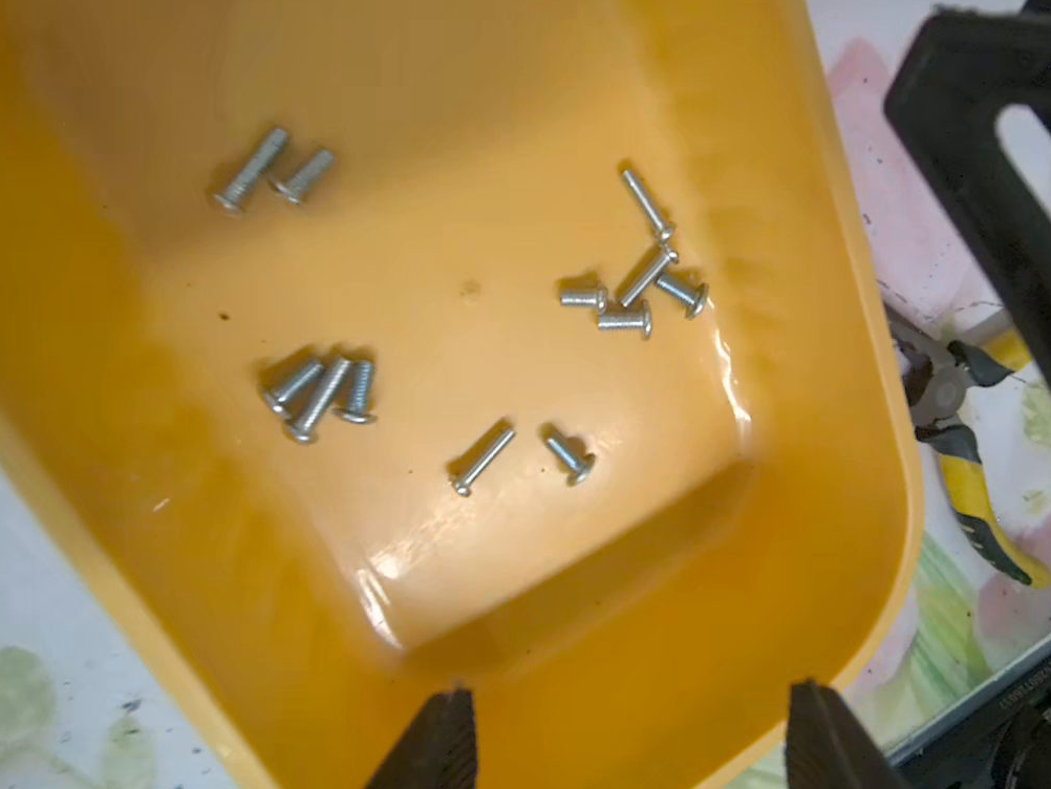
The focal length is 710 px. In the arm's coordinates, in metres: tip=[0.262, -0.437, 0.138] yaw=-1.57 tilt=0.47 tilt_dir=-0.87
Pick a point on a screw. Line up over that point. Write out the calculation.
Screw: pixel (241, 183)
Spot straight below the gripper: (482, 449)
Gap right in the image ≈ -0.055 m
Gap up in the image ≈ 0.070 m
Image right, in the arm's axes = (cos(yaw), sin(yaw)) = (cos(-1.57), sin(-1.57)) = (0.001, -1.000)
Image up, in the arm's axes = (-sin(yaw), cos(yaw)) = (1.000, 0.001)
Move = gap right · image right + gap up · image up = -0.055 · (0.001, -1.000) + 0.070 · (1.000, 0.001) = (0.070, 0.055) m
Goal = tip + move = (0.262, -0.437) + (0.070, 0.055) = (0.332, -0.382) m
Length of the move = √(0.070² + 0.055²) = 0.089 m
Lined up before the move (within 0.02 m)? 0.089 ≥ 0.02, so no
